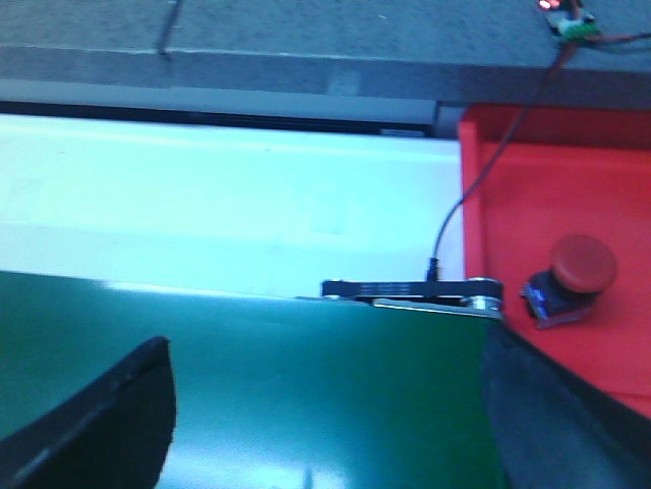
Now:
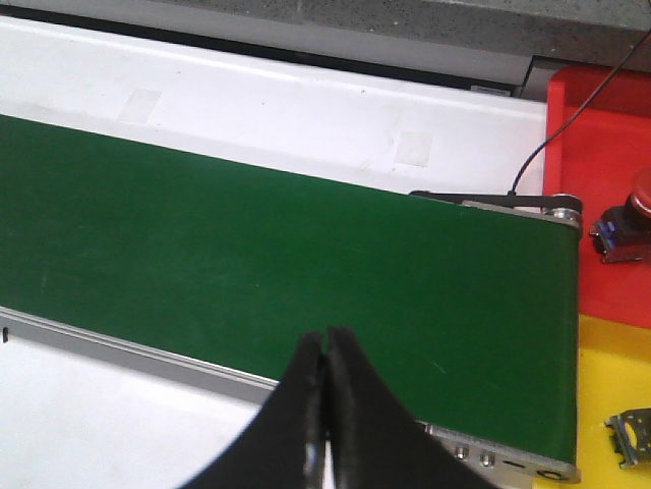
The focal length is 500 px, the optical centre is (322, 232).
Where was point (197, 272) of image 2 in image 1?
hidden
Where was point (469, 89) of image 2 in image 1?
[380, 133]
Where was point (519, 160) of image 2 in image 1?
[439, 213]
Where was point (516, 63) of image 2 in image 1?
[422, 105]
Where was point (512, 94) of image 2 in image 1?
[425, 133]
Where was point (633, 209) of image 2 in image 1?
[556, 283]
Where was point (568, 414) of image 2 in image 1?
out of view
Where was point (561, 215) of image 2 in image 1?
[481, 305]
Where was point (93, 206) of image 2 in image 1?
out of view
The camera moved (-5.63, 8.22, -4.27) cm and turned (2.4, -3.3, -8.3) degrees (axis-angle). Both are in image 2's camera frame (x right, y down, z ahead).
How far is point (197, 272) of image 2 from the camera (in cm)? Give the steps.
In image 1: hidden, so can't triangulate
Depth by eye ≈ 32.6 cm
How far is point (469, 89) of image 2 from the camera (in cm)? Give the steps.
In image 1: (380, 133)
Lens distortion: small
With the camera's turn undone = (380, 133) rotated by (-2.4, 3.3, 8.3) degrees = (421, 165)
Disparity in y = 165 − 89 = 76 px
Pixels from centre = 165 − 232 = -67 px
Depth = (focal length × move down − pixels from centre × move ahead) / disparity = (500 × 8.22 − (-67) × (-4.27)) / 76 = (4110 − 286.09) / 76 = 3823.91 / 76 = 50.3 cm
